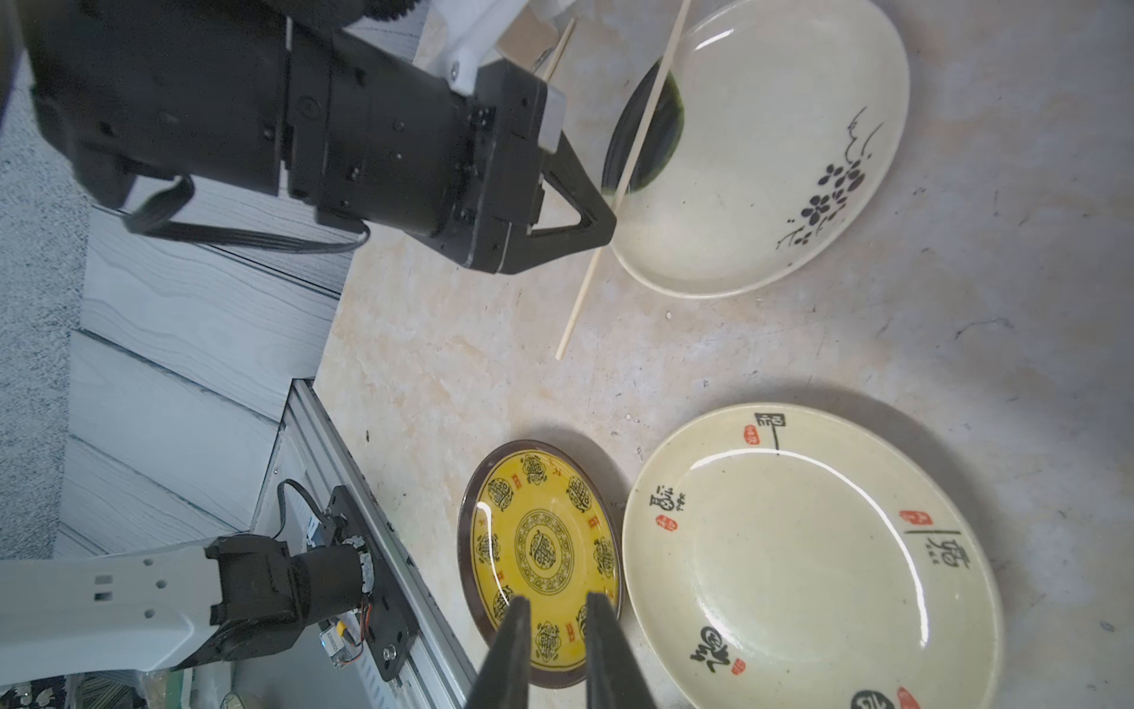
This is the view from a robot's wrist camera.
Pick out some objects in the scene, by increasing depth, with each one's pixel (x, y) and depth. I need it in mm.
cream plate: [778, 555]; 197 mm
cream plate: [795, 111]; 206 mm
yellow plate: [533, 525]; 292 mm

